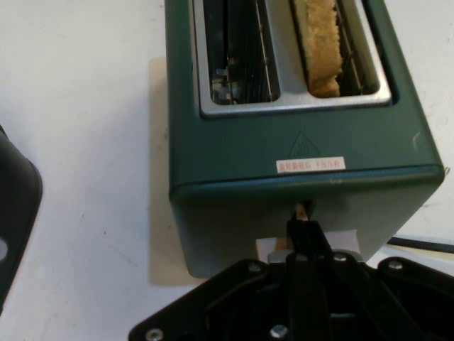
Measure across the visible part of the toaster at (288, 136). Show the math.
Real size: about 12.6 cm
Endpoints: (169, 139), (430, 133)
Size in pixels = sqrt((430 - 169)^2 + (139 - 133)^2) = 261 px
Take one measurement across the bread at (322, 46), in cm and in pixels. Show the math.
Real size: about 1.8 cm
Endpoints: (303, 50), (339, 44)
Size in pixels = sqrt((339 - 303)^2 + (50 - 44)^2) = 36 px
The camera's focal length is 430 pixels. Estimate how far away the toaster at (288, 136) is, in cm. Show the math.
Distance = focal length * real size / size in pixels = 430 * 12.6 / 261 = 20.8 cm
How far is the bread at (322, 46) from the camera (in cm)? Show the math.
Distance = focal length * real size / size in pixels = 430 * 1.8 / 36 = 21.5 cm
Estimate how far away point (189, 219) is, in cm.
21.1
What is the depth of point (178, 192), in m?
0.197
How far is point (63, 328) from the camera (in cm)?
32.5
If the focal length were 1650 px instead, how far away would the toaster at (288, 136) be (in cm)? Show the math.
Distance = focal length * real size / size in pixels = 1650 * 12.6 / 261 = 79.7 cm
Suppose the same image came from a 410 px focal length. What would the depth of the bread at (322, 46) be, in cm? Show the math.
Distance = focal length * real size / size in pixels = 410 * 1.8 / 36 = 20.5 cm
